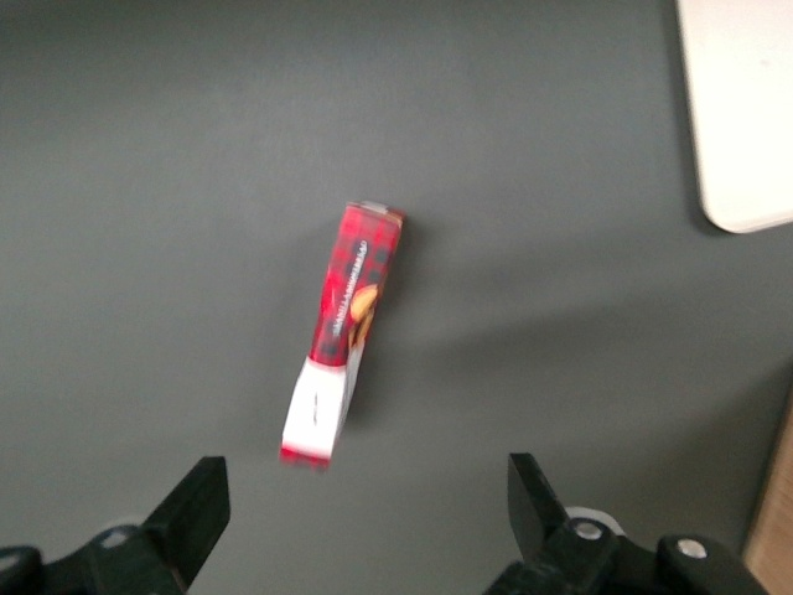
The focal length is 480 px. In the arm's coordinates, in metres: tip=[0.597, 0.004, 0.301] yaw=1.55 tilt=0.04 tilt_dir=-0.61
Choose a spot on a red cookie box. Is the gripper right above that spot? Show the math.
Red cookie box: at (348, 330)
Where the gripper would land: (392, 297)
Gap right in the image ≈ -0.028 m
Gap up in the image ≈ -0.003 m
Image right, in the arm's axes = (cos(yaw), sin(yaw)) = (cos(1.55), sin(1.55)) = (0.021, 1.000)
Image up, in the arm's axes = (-sin(yaw), cos(yaw)) = (-1.000, 0.021)
Move = gap right * image right + gap up * image up = -0.028 * (0.021, 1.000) + (-0.003) * (-1.000, 0.021) = (0.002, -0.028) m
New position = tip + move = (0.597, 0.004) + (0.002, -0.028) = (0.599, -0.024) m
Length of the move = sqrt(0.002^2 + (-0.028)^2) = 0.028 m
Lined up (within 0.02 m)? 0.028 >= 0.02, so no
